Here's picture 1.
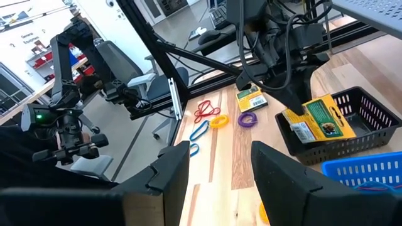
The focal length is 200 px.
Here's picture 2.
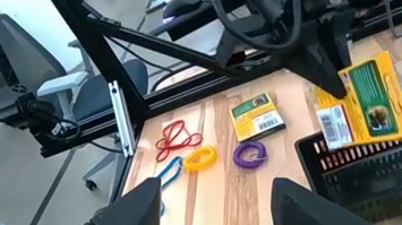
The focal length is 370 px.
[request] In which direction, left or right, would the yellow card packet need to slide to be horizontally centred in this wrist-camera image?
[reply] left
